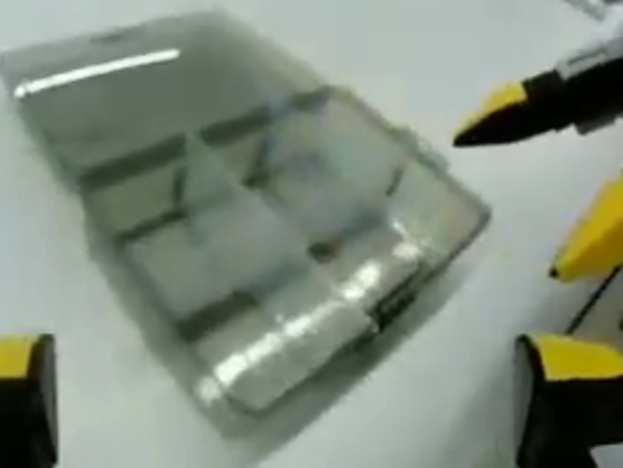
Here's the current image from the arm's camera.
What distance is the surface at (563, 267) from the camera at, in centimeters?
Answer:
Depth: 16.1 cm.
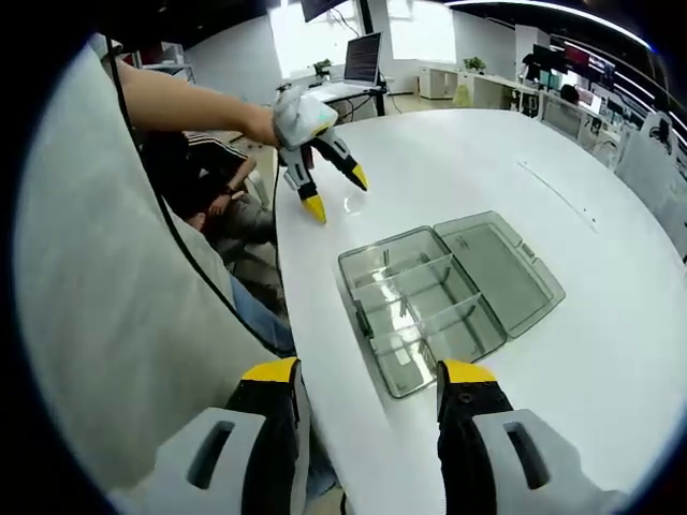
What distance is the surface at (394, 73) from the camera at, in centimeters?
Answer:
Depth: 327.2 cm.
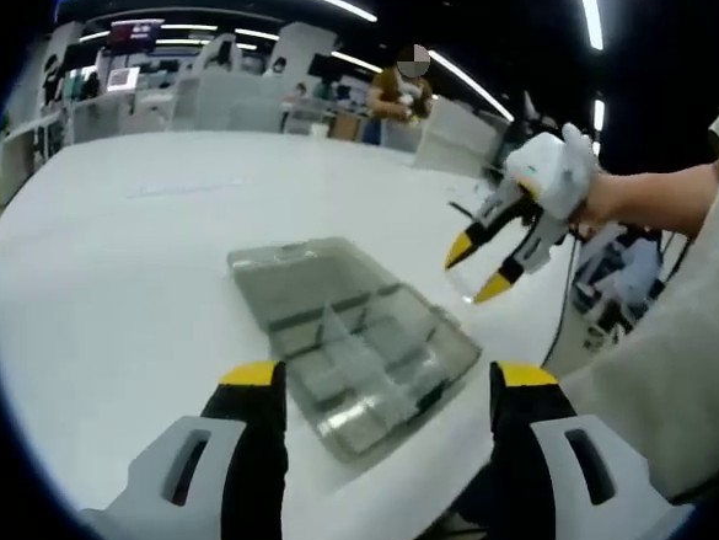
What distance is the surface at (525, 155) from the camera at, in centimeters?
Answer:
Depth: 17.0 cm.
